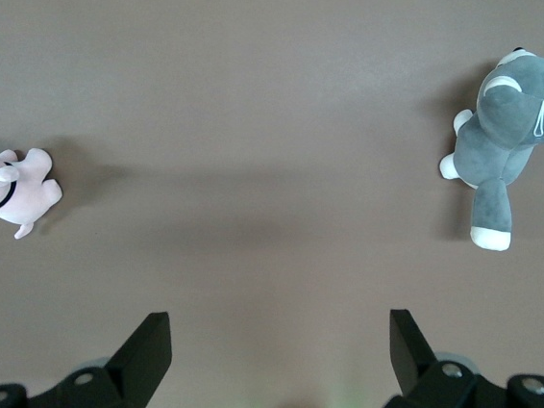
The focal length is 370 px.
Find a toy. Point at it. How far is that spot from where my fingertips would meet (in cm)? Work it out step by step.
Where the fingertips would meet: at (280, 316), depth: about 16.4 cm
Toy: at (24, 195), depth: about 56.2 cm
Ahead = object depth - fingertip depth = 56.2 - 16.4 = 39.8 cm
Right of the fingertips: about -41.8 cm
Down from the fingertips: about -3.6 cm
Distance = sqrt(ahead^2 + right^2 + down^2) = sqrt(39.8^2 + (-41.8)^2 + (-3.6)^2) = 57.8 cm
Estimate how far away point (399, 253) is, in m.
0.627
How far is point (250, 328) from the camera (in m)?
0.662
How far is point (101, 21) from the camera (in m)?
0.572
